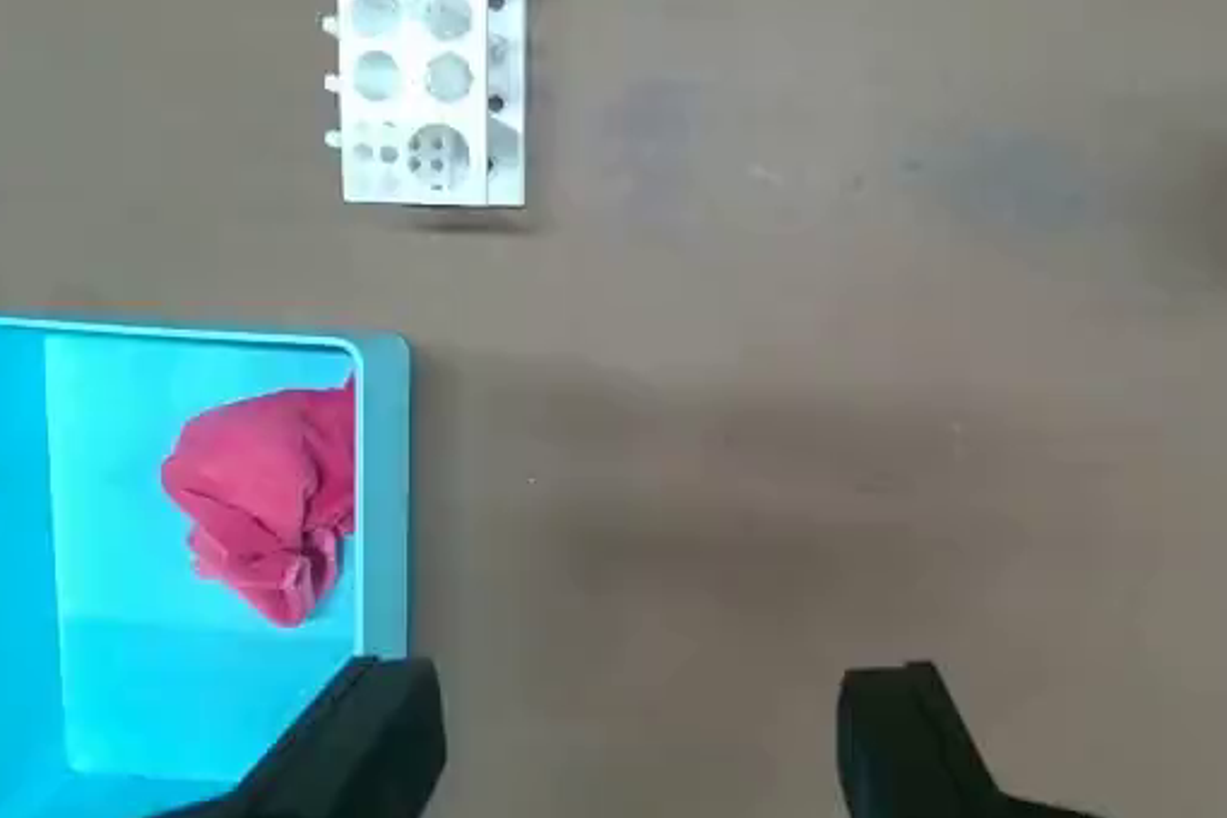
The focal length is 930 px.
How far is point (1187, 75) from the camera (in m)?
0.527
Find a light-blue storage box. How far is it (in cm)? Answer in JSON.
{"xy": [109, 689], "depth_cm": 59.5}
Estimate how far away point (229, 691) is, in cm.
59.4
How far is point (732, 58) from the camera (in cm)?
52.8
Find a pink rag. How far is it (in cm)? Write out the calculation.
Pixel: (258, 467)
Edges: (251, 400), (294, 624)
Apparent size = sqrt((294 - 251)^2 + (624 - 400)^2) = 228 px
True size: about 13.6 cm
Depth = focal length * true size / apparent size = 930 * 13.6 / 228 = 55.5 cm
